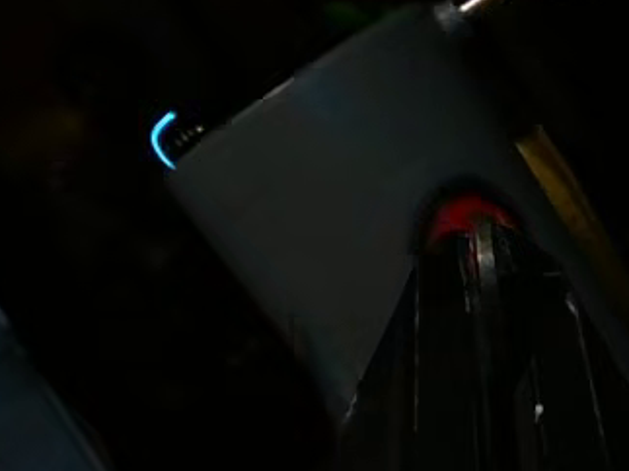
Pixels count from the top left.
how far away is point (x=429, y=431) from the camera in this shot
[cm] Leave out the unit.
7.4
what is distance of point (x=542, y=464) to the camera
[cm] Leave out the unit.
6.9
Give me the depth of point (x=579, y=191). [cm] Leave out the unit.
48.3
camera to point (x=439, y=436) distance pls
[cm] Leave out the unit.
7.4
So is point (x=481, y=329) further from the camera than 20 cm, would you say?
no
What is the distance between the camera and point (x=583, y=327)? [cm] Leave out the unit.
7.8
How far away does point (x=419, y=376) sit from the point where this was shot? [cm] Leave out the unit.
7.9
